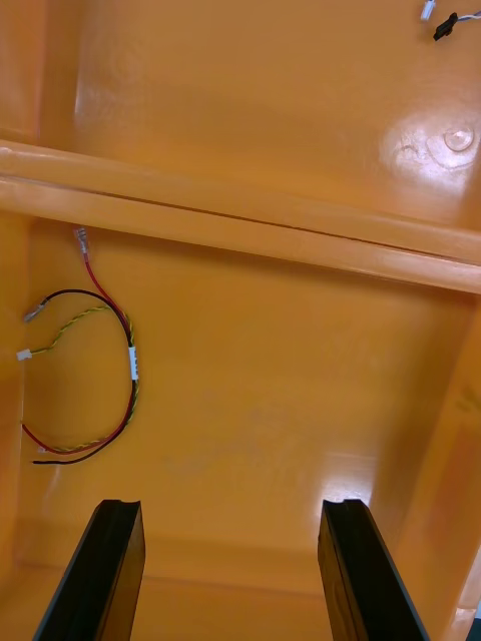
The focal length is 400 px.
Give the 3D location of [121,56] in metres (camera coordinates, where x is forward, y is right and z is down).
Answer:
(0.226, -0.064, -0.153)

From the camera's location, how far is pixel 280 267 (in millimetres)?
261

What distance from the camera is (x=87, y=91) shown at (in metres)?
0.23

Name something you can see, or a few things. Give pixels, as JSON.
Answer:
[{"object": "cable", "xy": [133, 364]}]

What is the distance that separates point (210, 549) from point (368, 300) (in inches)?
8.93

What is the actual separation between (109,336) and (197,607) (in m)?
0.22

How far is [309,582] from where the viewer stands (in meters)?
0.32

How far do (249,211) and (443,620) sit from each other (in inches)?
11.77

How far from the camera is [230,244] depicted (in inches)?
7.57

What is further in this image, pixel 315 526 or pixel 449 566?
pixel 315 526

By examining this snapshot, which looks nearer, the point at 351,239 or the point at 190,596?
the point at 351,239

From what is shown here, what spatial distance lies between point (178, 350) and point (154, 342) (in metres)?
0.02

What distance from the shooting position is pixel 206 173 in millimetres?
244

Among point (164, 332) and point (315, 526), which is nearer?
point (164, 332)

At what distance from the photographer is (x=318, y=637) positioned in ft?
0.98

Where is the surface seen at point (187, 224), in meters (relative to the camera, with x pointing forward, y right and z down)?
(0.189, -0.021, -0.046)

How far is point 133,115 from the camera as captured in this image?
0.23 meters

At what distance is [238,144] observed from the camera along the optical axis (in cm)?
24.1
